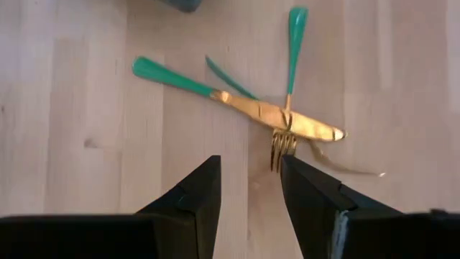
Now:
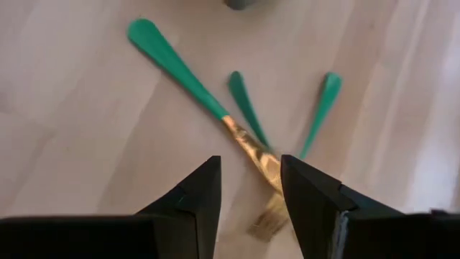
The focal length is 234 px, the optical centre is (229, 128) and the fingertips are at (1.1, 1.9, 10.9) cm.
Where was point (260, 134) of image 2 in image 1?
[246, 93]
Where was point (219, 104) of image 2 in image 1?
[207, 87]
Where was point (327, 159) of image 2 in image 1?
[321, 84]
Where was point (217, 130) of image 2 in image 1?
[215, 105]
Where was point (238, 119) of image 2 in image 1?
[227, 90]
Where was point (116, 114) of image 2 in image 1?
[148, 125]
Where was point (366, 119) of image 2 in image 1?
[352, 28]
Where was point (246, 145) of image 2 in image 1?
[241, 107]
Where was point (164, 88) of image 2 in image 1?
[169, 94]
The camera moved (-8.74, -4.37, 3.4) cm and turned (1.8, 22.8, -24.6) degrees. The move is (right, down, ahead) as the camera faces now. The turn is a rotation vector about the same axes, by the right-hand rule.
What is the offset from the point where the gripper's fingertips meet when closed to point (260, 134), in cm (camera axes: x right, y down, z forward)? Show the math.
Same point in image 1: (246, 93)
Lens distortion: small
With the camera's turn undone = (246, 93) rotated by (-1.8, -22.8, 24.6) degrees = (166, 89)
Disparity in x = 166 - 260 = -94 px
Pixels from centre = 166 - 229 = -63 px
Depth = (focal length · move right - pixels from centre · move ahead) / disparity = (234 · (-8.74) - (-63) · 3.4) / (-94) = (-2045.16 - (-214.2)) / (-94) = -1830.96 / (-94) = 19.5 cm
Right of the camera = (x - centre x) · depth / focal length = (260 - 229) · 19.5 / 234 = 2.6 cm
Down from the camera = (y - centre y) · depth / focal length = (134 - 128) · 19.5 / 234 = 0.5 cm
From the fingertips = (right, down, depth) - fingertips = (2.6, 0.5, 19.5) - (1.1, 1.9, 10.9) = (1.5, -1.4, 8.6) cm
Would closing now pinch that exact spot? no
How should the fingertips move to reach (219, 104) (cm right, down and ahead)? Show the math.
Same point in image 1: (207, 87)
Lens distortion: small
With the camera's turn undone = (207, 87) rotated by (-1.8, -22.8, 24.6) degrees = (128, 63)
Disparity in x = 128 - 219 = -91 px
Pixels from centre = 128 - 229 = -101 px
Depth = (focal length · move right - pixels from centre · move ahead) / disparity = (234 · (-8.74) - (-101) · 3.4) / (-91) = (-2045.16 - (-343.4)) / (-91) = -1701.76 / (-91) = 18.7 cm
Right of the camera = (x - centre x) · depth / focal length = (219 - 229) · 18.7 / 234 = -0.8 cm
Down from the camera = (y - centre y) · depth / focal length = (104 - 128) · 18.7 / 234 = -1.9 cm
From the fingertips = (right, down, depth) - fingertips = (-0.8, -1.9, 18.7) - (1.1, 1.9, 10.9) = (-1.9, -3.8, 7.8) cm
Would closing now pinch that exact spot? no
